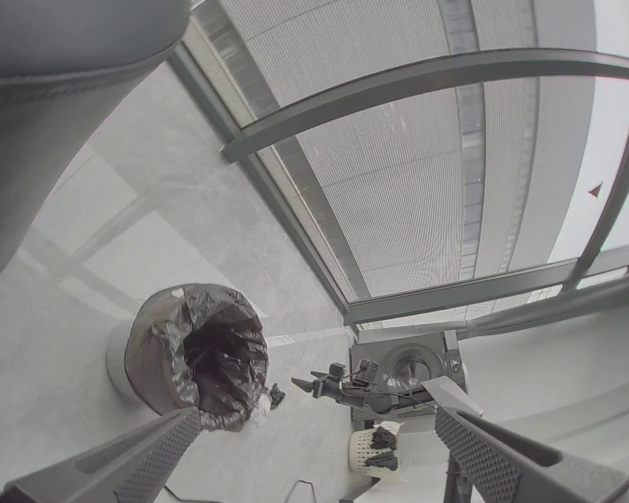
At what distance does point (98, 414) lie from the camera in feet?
0.96

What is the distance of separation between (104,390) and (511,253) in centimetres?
201.5

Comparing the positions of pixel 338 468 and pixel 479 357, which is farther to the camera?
pixel 479 357

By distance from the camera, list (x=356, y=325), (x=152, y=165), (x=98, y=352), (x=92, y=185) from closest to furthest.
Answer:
(x=98, y=352), (x=92, y=185), (x=152, y=165), (x=356, y=325)

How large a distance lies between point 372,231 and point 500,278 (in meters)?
1.11

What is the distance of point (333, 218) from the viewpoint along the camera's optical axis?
1.27 metres

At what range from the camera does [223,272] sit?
2.435ft

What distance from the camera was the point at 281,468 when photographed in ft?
2.26

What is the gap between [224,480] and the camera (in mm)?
470

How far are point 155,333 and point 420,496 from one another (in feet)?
5.78

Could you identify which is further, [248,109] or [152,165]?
[248,109]

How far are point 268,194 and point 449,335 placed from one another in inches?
58.64

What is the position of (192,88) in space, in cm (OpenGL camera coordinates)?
(-41.9, 58.2, -75.1)

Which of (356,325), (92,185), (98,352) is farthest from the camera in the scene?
(356,325)

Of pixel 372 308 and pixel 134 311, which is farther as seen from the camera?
pixel 372 308

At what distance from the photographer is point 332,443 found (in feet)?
3.65

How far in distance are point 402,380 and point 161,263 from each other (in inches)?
65.36

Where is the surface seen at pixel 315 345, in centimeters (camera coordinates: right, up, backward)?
(0.6, -49.0, -124.6)

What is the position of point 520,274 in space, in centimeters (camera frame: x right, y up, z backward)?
(151.5, -12.3, -151.0)

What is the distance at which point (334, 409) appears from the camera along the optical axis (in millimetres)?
1253

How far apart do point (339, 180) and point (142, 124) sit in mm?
785

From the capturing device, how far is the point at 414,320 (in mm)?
1908

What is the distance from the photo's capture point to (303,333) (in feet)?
3.81
